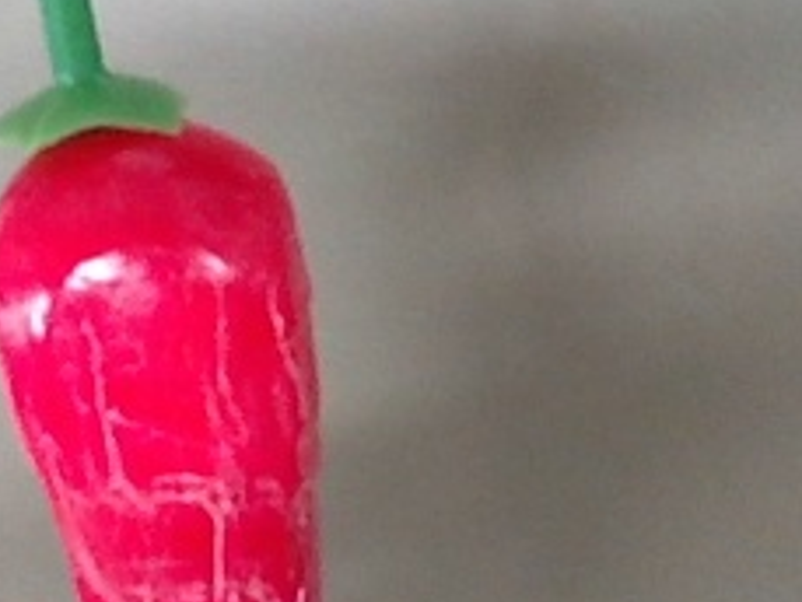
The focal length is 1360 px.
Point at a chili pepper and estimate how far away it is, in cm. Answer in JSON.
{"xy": [145, 260], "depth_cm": 11.0}
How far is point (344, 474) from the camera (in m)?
0.274
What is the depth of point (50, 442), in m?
0.118
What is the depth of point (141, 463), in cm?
11.6
